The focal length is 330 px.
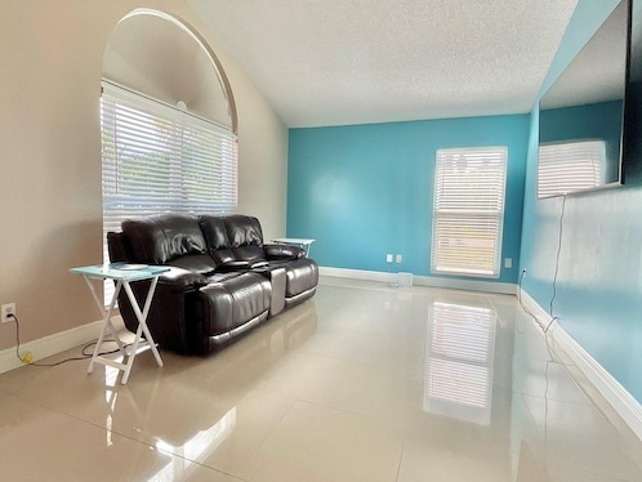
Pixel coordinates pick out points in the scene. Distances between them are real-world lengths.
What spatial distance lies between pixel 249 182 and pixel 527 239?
356cm

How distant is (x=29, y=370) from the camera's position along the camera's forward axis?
2018 mm

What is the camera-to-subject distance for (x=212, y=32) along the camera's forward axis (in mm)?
3496

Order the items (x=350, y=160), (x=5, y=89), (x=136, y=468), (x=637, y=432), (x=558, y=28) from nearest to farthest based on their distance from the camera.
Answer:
(x=136, y=468) < (x=637, y=432) < (x=5, y=89) < (x=558, y=28) < (x=350, y=160)

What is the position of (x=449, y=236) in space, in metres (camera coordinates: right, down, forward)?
(1.80, -0.07, 4.66)

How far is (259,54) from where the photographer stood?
12.3 feet

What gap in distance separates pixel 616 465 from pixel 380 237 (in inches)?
148

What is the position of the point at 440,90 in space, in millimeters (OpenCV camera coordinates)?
(1435, -1824, 3952)

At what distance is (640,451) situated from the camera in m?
1.48

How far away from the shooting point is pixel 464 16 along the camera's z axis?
2.90m

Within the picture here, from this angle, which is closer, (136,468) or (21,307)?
(136,468)

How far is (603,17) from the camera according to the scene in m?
2.15

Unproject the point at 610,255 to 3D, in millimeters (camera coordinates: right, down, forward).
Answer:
(1717, 84, 1982)

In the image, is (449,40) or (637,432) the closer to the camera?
(637,432)

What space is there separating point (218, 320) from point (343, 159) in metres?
3.61

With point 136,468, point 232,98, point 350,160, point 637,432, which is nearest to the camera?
point 136,468

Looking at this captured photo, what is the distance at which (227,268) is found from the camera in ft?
10.2

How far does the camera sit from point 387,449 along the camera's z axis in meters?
1.42

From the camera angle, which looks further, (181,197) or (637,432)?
(181,197)

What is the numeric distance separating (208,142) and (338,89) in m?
1.79

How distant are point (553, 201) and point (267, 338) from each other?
2815mm

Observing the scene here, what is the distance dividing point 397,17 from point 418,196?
237 cm

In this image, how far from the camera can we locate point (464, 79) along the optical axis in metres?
3.69
